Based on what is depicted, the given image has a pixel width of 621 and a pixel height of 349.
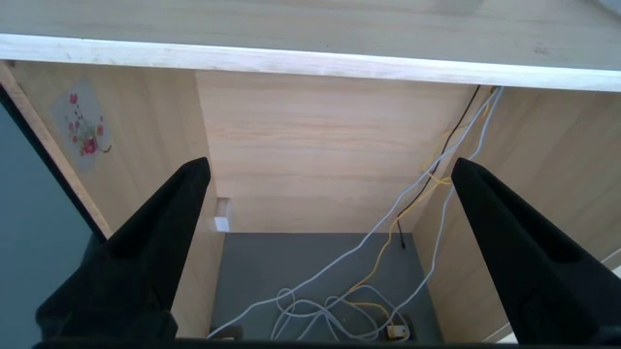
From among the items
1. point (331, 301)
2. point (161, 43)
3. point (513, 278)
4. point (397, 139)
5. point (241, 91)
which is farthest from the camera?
point (331, 301)

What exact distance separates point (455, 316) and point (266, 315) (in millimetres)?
598

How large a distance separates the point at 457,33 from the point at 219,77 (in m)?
0.627

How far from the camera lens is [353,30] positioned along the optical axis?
0.259 meters

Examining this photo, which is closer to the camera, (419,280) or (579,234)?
(579,234)

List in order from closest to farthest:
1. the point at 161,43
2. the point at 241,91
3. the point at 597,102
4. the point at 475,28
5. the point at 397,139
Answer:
1. the point at 161,43
2. the point at 475,28
3. the point at 597,102
4. the point at 241,91
5. the point at 397,139

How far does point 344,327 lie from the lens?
1.076 meters

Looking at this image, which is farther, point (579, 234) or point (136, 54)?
point (579, 234)

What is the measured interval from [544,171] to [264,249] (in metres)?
0.897

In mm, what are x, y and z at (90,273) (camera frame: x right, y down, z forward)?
(-52, 22, 77)

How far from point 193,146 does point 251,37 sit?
0.594m

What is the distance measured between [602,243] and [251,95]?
0.780m

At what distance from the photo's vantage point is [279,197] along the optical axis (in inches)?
44.31

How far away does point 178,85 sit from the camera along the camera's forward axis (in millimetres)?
655

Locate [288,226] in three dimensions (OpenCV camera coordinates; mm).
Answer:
(-88, 171, 1253)

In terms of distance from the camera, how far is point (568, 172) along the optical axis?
64.7 cm

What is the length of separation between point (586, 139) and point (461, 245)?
47.2cm

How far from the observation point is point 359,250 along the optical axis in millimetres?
1249

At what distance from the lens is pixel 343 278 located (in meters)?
1.177

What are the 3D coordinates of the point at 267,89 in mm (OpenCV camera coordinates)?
(-111, -231, 820)

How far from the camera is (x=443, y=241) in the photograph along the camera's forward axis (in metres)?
1.086

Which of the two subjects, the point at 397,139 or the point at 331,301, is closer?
the point at 397,139

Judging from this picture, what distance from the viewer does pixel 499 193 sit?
108 millimetres
